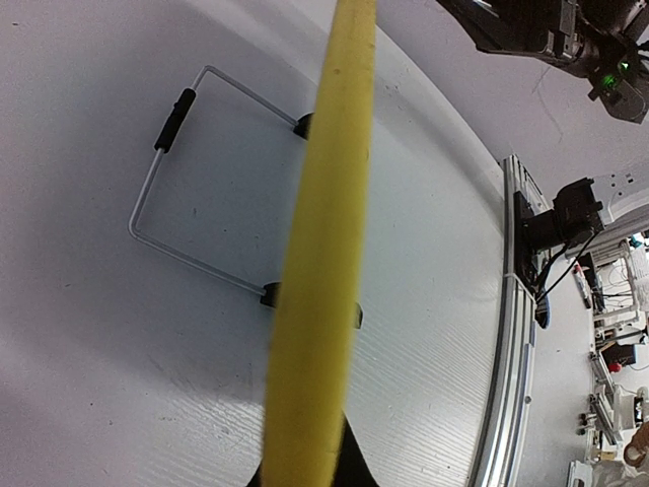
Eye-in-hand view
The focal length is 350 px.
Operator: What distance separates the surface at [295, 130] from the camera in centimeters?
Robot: 30.6 centimetres.
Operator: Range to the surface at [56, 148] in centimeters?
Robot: 17.7 centimetres.
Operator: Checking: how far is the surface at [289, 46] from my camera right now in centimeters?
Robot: 34.8 centimetres.
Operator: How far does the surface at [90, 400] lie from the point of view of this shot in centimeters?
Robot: 14.7 centimetres.
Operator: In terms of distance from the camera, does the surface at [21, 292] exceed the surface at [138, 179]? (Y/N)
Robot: N.
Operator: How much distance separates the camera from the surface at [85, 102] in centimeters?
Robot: 19.7 centimetres.
